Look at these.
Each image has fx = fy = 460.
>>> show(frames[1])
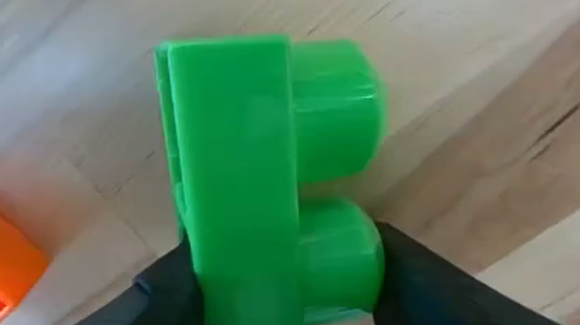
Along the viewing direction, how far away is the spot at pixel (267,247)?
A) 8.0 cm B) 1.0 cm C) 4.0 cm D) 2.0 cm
A)
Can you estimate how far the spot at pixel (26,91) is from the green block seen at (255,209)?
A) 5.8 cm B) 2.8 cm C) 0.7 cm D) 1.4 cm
A)
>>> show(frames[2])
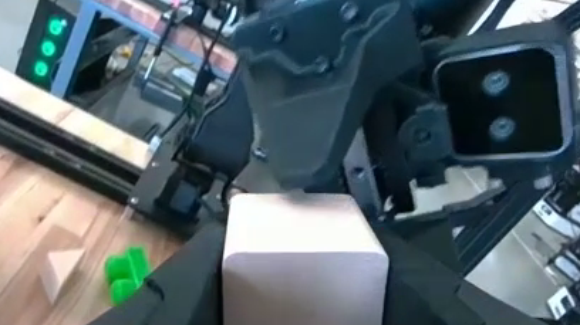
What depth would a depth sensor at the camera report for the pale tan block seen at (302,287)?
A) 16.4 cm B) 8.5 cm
B)
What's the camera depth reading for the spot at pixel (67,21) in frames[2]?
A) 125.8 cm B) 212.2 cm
B)
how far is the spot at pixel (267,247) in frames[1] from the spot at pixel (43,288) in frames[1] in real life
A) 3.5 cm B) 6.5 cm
B)
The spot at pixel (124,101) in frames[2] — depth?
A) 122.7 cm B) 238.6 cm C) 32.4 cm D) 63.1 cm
B)
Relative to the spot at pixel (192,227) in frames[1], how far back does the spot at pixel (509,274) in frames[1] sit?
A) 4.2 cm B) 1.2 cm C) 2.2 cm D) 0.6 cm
A)
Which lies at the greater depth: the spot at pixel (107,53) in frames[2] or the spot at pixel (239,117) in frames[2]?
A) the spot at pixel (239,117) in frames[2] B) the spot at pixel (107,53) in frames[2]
B)
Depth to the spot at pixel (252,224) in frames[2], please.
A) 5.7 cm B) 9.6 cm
B)
